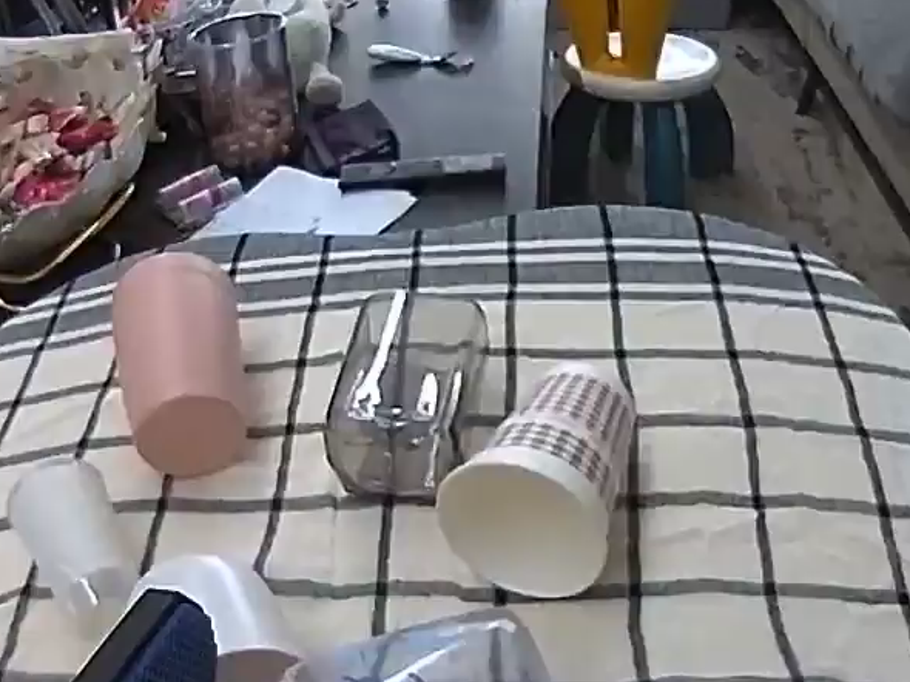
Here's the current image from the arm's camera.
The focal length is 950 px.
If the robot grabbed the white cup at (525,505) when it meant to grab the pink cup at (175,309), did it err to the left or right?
right
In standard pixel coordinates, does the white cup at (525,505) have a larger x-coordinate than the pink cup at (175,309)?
yes
